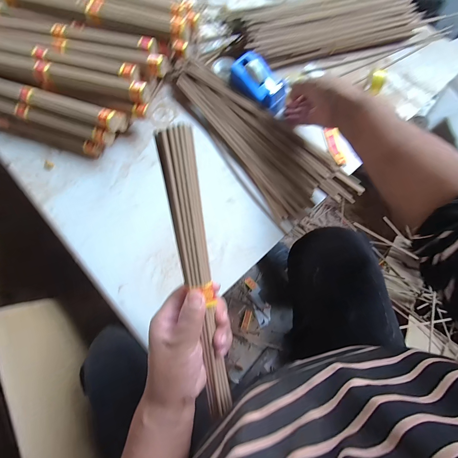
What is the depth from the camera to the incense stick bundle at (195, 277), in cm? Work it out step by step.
Edge pixels: (172, 126), (214, 417)
Actual size across the view ≈ 27.4 cm
Size in pixels = sqrt((214 - 172)^2 + (417 - 126)^2) = 294 px
Focal length ≈ 250 px
Depth = focal length * actual size / size in pixels = 250 * 27.4 / 294 = 23.3 cm
